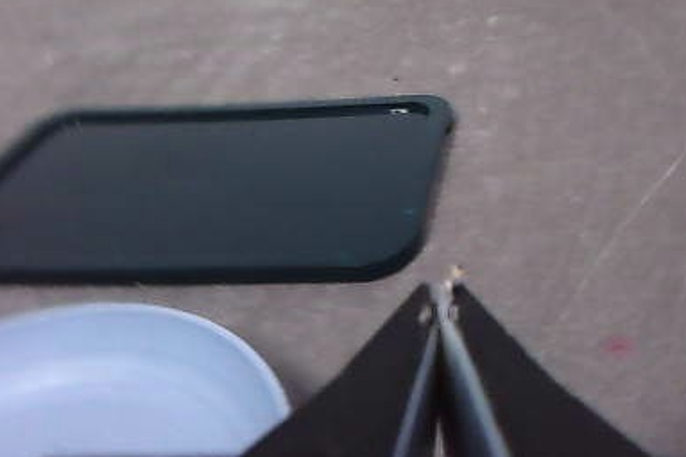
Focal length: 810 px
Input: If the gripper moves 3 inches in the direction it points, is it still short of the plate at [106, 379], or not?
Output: yes
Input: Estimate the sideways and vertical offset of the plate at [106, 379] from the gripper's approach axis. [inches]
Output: left 5.2 inches and down 5.0 inches
